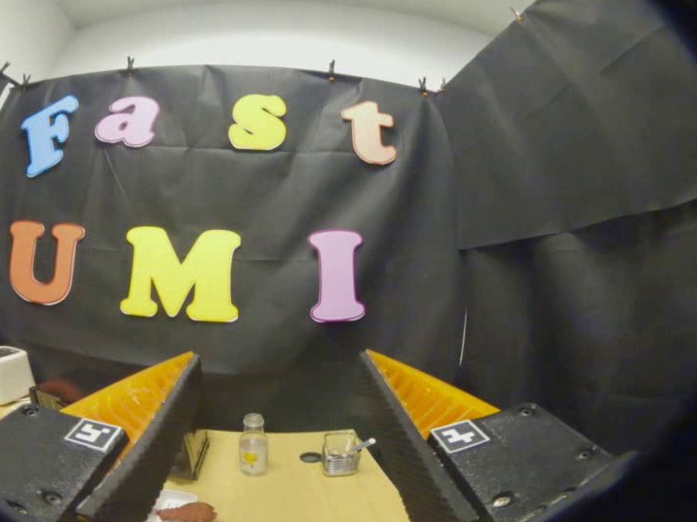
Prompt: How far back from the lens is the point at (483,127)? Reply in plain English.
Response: The camera's distance to the point at (483,127) comes out to 91.1 centimetres.

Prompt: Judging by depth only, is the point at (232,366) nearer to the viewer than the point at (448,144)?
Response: yes

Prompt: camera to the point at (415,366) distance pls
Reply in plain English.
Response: From where the picture was taken, the point at (415,366) is about 98.4 centimetres away.

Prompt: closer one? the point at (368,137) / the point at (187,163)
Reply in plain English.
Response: Between the point at (368,137) and the point at (187,163), the one that comes first in depth is the point at (187,163).

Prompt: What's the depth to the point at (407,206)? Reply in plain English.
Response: The distance from the camera to the point at (407,206) is 105.0 centimetres.

